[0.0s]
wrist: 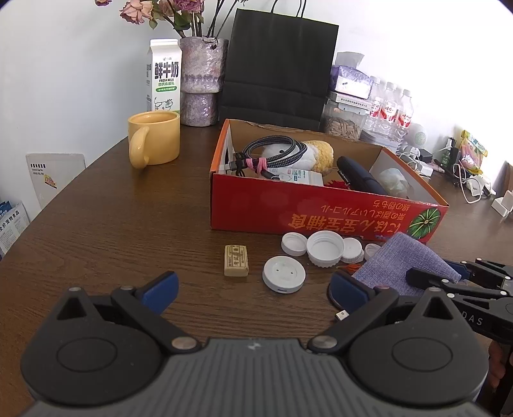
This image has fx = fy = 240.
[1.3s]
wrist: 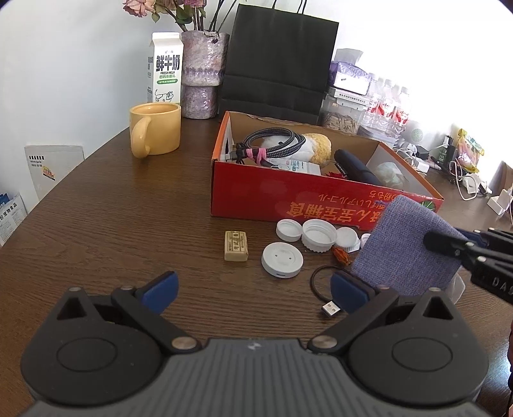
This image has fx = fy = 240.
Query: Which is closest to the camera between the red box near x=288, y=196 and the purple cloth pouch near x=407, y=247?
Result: purple cloth pouch
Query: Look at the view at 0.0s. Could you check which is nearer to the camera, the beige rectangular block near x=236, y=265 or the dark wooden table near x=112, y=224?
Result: beige rectangular block
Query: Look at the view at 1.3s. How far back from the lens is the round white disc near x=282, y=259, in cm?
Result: 22.7
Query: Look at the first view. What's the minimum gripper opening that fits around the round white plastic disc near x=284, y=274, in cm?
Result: 4.1
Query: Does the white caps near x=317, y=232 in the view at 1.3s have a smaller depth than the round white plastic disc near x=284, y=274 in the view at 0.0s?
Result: No.
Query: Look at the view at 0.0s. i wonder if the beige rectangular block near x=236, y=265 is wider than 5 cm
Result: No.
